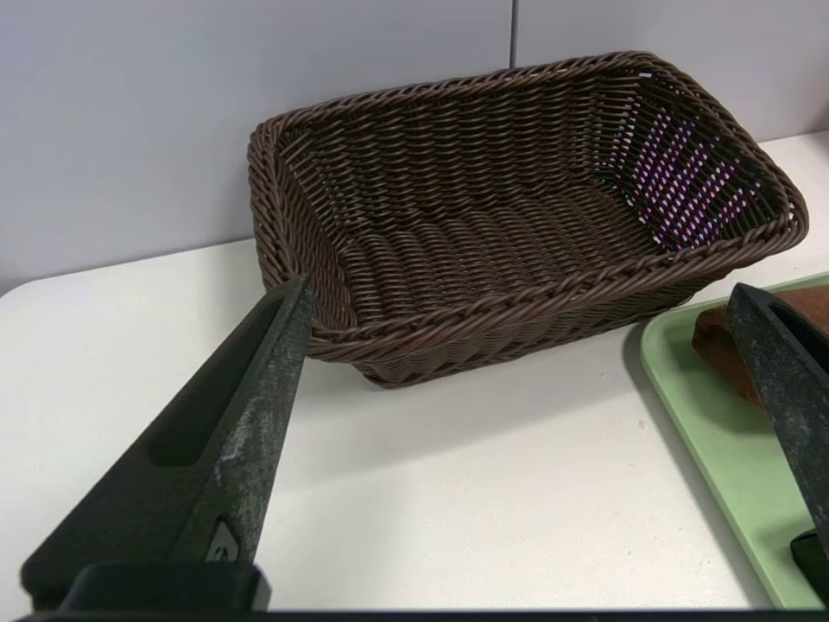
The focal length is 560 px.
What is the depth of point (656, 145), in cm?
40.7
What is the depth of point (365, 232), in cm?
42.0
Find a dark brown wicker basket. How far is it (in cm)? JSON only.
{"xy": [520, 214], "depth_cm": 43.5}
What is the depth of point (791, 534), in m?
0.293
